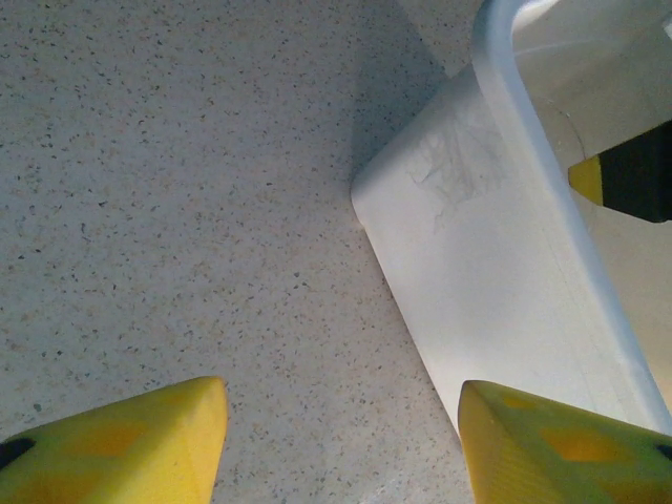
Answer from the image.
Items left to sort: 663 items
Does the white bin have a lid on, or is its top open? Open at the top
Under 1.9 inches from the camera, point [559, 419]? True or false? False
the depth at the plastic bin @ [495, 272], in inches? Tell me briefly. Depth: 8.2 inches.
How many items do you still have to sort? I still have 663 items to sort.
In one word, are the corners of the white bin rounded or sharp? Rounded
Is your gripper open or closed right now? My gripper is open, with a wide gap between its fingers.
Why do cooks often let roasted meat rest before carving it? Resting helps the meat keep more of its juices when it is cut.
